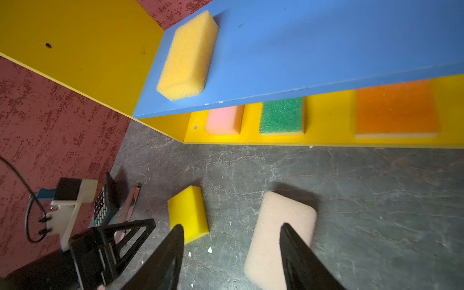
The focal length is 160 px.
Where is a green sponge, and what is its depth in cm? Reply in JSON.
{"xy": [282, 119], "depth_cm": 26.1}
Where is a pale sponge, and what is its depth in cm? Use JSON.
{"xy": [184, 75], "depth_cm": 19.8}
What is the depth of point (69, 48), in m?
0.237
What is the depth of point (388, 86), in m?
0.200
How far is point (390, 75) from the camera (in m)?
0.108
